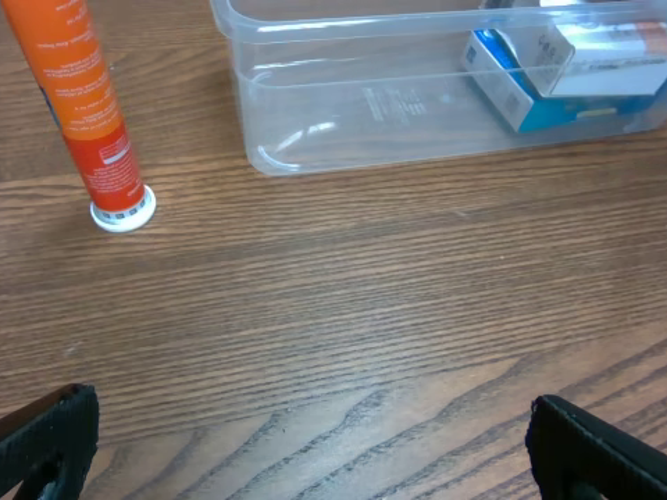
Q: If an editor dragged the two together until they overlapped, respecting occlusion by depth, which of the orange tube near (52, 22) or the white cap near (113, 221) would stay fully visible?
A: the orange tube
Q: If the arm drove the camera straight at either of the orange tube near (52, 22) or the white cap near (113, 221) at the same speed, which would leave less time to stop before impact?
A: the orange tube
Q: Is there more horizontal room between the orange tube near (52, 22) and the right edge of the photo than between it and the left edge?
A: yes
